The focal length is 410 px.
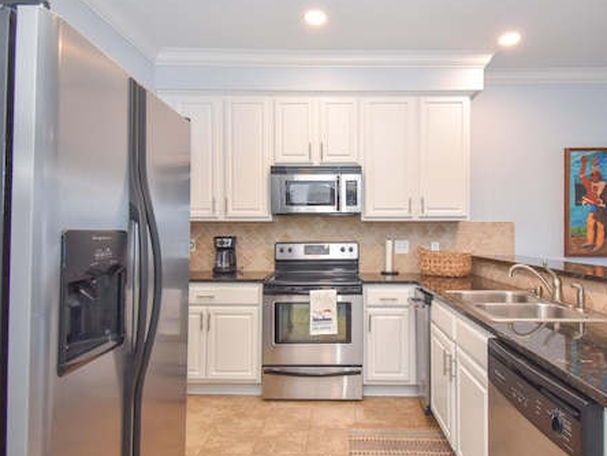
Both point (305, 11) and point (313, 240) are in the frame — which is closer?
point (305, 11)

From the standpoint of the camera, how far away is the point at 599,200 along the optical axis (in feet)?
11.1

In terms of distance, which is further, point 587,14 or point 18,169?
point 587,14

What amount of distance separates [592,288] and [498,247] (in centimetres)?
182

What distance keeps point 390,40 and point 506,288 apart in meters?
1.92

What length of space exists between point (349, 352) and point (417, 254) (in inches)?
43.7

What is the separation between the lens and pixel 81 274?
38.6 inches

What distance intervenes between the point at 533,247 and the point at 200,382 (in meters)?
2.99

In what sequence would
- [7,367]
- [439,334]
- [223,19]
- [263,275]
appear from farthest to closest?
1. [263,275]
2. [223,19]
3. [439,334]
4. [7,367]

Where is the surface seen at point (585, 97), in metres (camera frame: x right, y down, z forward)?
(2.50, -1.14, 3.47)

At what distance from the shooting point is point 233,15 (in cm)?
277

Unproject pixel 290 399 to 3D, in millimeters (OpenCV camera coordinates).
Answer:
(-84, 1246, 2995)

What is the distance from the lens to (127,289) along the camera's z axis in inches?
46.4

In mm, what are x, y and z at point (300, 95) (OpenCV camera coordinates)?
(-12, -1052, 3352)

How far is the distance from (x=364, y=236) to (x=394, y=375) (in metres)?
1.20

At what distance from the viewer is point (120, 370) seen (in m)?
1.16

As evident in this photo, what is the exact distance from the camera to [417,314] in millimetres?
2811

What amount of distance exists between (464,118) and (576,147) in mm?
1147

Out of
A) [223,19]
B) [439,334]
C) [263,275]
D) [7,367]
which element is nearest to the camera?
[7,367]

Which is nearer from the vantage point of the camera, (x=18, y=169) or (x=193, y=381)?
(x=18, y=169)

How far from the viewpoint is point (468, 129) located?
10.6 feet

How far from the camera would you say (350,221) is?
11.8 feet

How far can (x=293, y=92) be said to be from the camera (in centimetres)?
336
